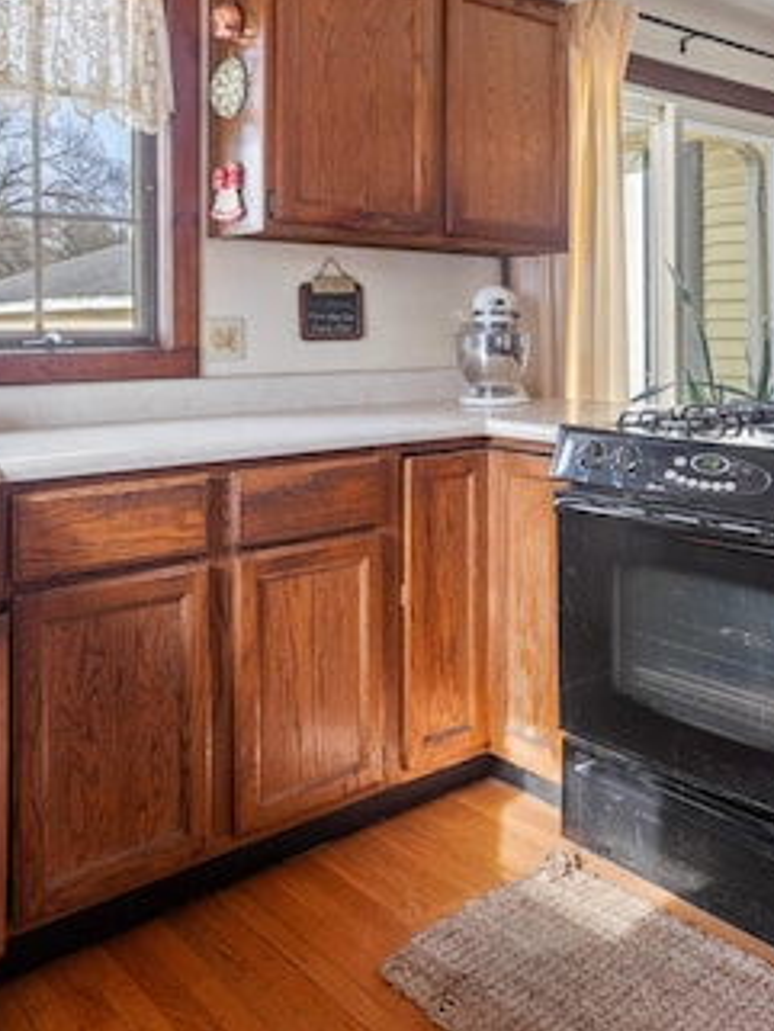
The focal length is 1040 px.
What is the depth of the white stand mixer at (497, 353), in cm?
288.3
